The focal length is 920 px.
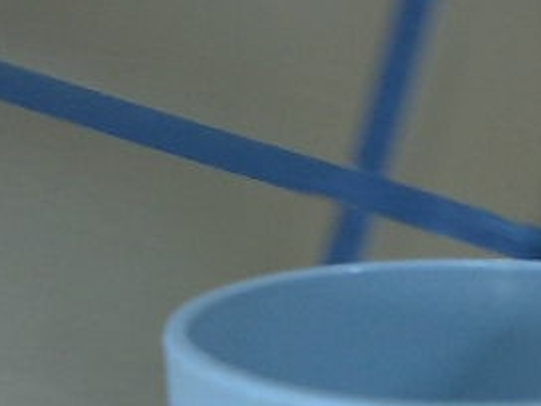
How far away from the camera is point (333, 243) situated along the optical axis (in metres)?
0.24

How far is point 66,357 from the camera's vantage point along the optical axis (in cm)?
24.7

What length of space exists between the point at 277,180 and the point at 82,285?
5.8cm

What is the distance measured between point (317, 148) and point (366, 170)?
0.01 m

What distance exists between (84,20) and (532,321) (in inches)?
5.73

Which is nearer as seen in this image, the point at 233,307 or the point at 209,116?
the point at 233,307

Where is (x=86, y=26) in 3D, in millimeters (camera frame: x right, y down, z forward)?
(-49, -47, 254)

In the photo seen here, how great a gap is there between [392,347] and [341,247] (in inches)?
2.54

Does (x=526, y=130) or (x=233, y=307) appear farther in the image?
(x=526, y=130)

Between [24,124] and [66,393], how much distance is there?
2.81 inches

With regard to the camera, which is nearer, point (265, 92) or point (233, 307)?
point (233, 307)

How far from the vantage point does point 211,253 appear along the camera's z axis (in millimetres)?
245

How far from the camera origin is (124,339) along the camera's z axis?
0.24m

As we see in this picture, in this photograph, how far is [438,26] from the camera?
0.24 m

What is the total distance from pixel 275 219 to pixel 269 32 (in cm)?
5.0

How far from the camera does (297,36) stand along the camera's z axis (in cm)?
24.8

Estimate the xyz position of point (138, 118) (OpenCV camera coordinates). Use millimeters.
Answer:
(-35, -22, 251)

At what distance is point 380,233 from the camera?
241 millimetres

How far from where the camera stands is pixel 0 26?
25.7cm

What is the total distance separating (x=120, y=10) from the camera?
254 mm

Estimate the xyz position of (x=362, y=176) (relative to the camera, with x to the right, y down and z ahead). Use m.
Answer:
(0.024, -0.007, 0.243)
